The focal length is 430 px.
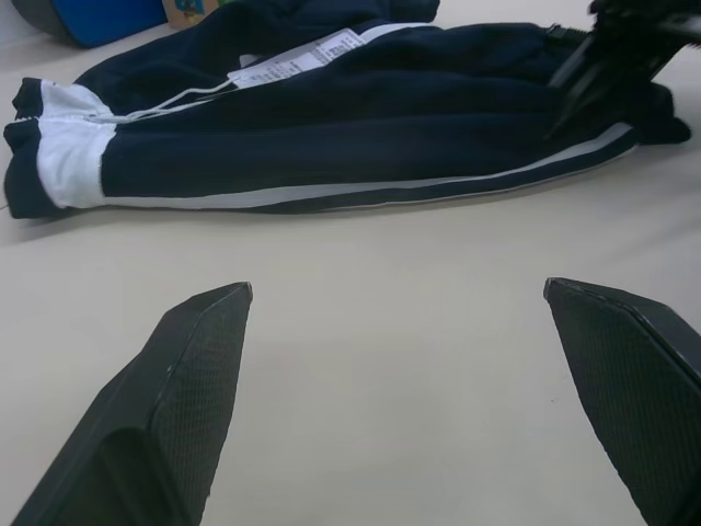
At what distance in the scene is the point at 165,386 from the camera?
6.0 cm

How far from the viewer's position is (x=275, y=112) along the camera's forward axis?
278mm

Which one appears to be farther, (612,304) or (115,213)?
(115,213)

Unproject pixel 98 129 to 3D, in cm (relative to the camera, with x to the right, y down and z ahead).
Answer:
(-15.5, -8.3, 26.3)

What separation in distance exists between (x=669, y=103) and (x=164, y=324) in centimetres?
31.8

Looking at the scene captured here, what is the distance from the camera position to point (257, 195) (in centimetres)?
24.3

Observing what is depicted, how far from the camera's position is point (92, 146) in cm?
25.0

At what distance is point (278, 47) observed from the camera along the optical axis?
1.036 feet

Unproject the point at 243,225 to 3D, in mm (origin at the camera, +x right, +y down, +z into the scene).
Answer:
(-61, -23, 246)

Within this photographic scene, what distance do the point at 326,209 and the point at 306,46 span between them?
0.484 ft

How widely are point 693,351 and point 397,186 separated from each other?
190 millimetres

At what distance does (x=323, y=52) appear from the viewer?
1.012 ft

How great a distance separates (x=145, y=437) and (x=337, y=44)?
314mm

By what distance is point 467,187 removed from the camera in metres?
0.24

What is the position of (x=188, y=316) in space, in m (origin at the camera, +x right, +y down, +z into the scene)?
(-0.028, 0.009, 0.074)

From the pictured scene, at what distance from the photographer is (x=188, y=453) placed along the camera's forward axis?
0.214 feet

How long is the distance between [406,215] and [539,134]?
0.314 ft

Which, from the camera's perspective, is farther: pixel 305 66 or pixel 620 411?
pixel 305 66

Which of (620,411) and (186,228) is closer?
(620,411)

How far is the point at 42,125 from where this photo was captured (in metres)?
0.25

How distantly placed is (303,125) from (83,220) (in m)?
0.15
